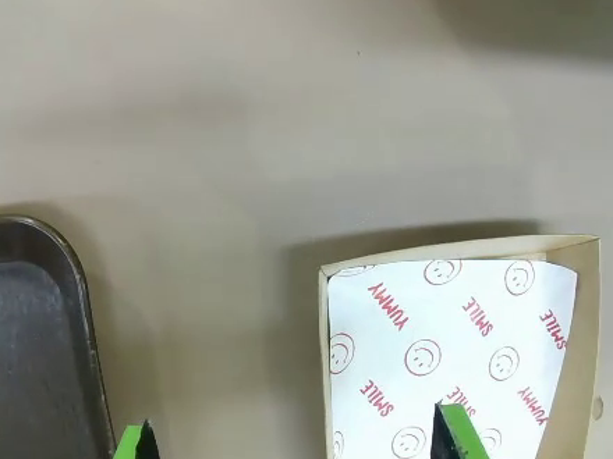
<question>Checking: how far is the spot at (374, 271) from the spot at (407, 86), in centimetres? Number only.</question>
<answer>8.3</answer>
<question>Is the spot at (195, 11) less than 10 cm from the camera? (yes/no)</question>
<answer>no</answer>
<question>How far does the camera sit from the spot at (429, 316), in centimetres? Number only.</question>
<answer>22.3</answer>
<question>Tell me the distance between the camera and the spot at (407, 86). Answer in centimetres. Number only.</question>
<answer>21.5</answer>
<question>Could you estimate how far the spot at (342, 100) is from the camera, in centimetres? Number only.</question>
<answer>21.1</answer>
<question>Is the spot at (467, 224) nearer than 10 cm to the camera or not? (yes/no)</question>
<answer>no</answer>
